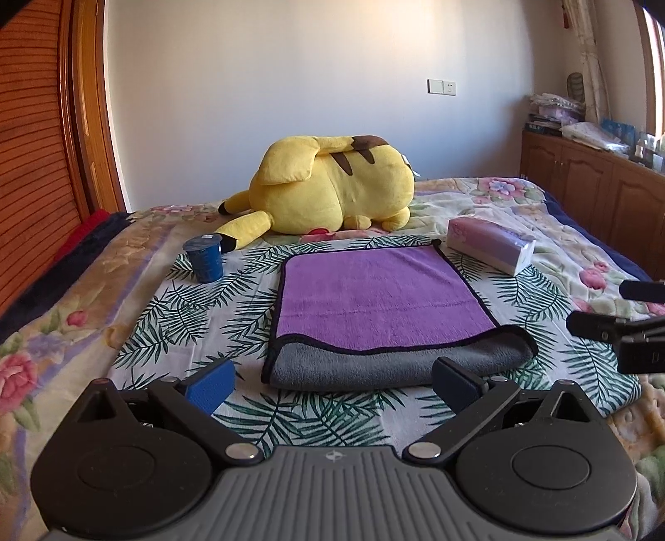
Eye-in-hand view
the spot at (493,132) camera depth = 150 cm
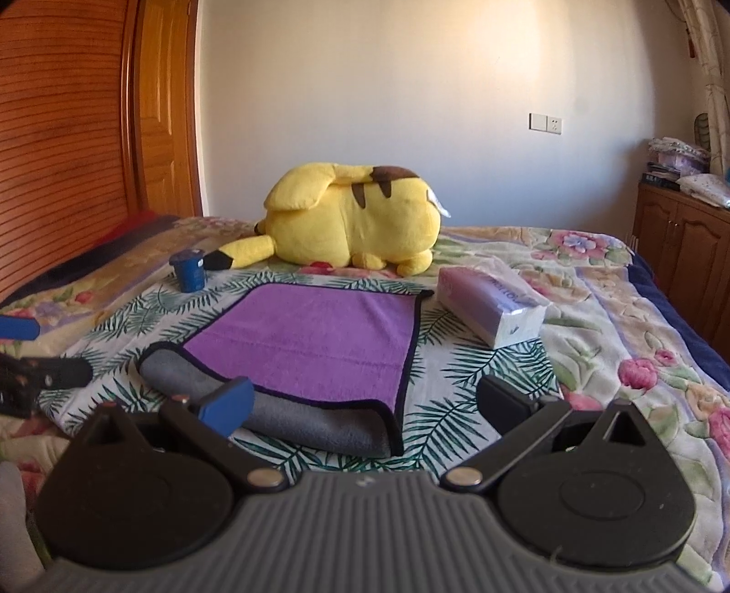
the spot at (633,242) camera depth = 132 cm
